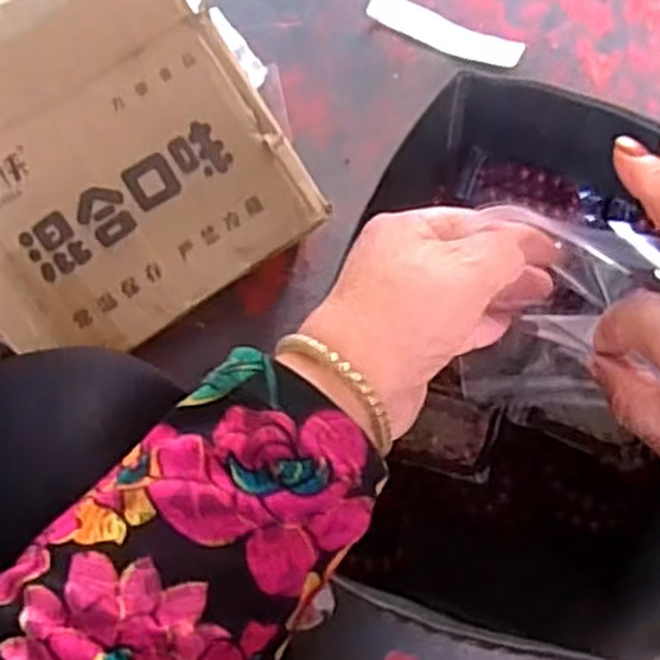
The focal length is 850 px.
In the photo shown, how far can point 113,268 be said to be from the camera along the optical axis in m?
0.673

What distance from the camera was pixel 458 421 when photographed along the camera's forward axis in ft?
2.428

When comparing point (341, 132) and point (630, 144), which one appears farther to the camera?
point (341, 132)

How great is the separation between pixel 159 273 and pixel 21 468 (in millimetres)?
362

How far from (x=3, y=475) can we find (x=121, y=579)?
0.102 metres

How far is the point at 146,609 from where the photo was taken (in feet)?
0.843

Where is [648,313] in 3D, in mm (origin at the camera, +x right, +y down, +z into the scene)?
(115, -6, 306)

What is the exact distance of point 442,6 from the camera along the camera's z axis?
37.70 inches

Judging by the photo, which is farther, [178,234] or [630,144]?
[178,234]

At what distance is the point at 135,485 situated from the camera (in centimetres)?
27.4

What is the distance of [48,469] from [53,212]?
0.375 m

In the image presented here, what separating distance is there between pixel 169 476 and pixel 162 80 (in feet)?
1.586

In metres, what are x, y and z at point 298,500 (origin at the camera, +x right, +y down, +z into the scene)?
(-0.010, 0.055, 0.270)

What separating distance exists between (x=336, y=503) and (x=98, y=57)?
508mm

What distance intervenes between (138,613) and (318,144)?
68.6 cm

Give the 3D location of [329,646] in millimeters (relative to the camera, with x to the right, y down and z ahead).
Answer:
(-1, 276, 732)

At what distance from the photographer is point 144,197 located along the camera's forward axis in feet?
2.230

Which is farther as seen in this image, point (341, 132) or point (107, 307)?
point (341, 132)

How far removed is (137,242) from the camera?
67.9 centimetres

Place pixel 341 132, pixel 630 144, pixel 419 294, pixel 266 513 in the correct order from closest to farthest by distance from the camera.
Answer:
pixel 266 513, pixel 419 294, pixel 630 144, pixel 341 132

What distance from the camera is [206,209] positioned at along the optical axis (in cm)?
69.1

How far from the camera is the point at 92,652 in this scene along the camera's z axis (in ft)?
0.825

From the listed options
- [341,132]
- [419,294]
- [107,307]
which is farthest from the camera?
[341,132]
